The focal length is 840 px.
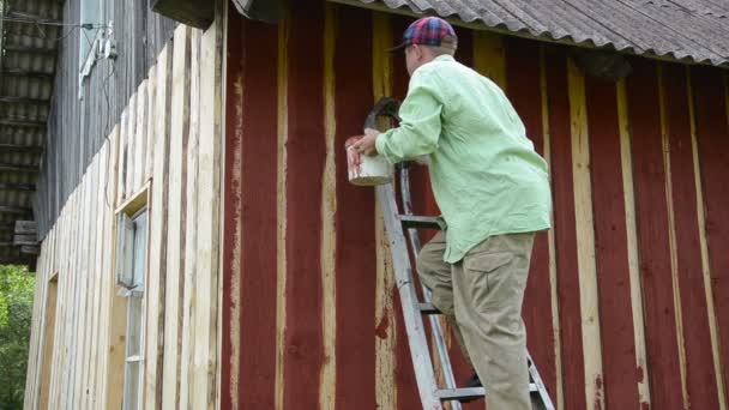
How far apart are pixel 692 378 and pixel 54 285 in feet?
28.4

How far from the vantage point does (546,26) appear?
175 inches

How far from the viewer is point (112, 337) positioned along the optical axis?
6430mm

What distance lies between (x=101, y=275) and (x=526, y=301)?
3806 mm

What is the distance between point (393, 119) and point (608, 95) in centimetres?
156

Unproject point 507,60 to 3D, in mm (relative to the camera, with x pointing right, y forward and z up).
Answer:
(863, 5082, 870)

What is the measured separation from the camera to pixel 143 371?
17.7 feet

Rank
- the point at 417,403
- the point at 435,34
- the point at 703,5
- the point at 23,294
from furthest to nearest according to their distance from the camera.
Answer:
1. the point at 23,294
2. the point at 703,5
3. the point at 417,403
4. the point at 435,34

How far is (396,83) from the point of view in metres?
4.72

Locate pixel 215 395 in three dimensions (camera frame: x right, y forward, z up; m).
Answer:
(-0.72, 4.05, -0.91)

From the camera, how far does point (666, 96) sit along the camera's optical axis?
557cm

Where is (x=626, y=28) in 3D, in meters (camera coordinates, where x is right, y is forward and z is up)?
(1.53, 4.91, 1.03)

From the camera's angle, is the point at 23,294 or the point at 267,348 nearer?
the point at 267,348

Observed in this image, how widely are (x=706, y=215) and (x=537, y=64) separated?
1.54m

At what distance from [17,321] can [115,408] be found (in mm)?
18516

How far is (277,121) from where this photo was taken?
4.38 m

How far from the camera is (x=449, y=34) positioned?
366 centimetres

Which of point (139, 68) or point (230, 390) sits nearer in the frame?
point (230, 390)

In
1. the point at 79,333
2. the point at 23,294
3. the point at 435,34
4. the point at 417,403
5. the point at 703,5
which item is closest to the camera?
the point at 435,34

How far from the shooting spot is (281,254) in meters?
4.27

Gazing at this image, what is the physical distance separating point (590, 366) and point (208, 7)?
2.96m

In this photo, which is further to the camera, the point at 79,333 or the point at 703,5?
the point at 79,333

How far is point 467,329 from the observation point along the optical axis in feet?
11.0
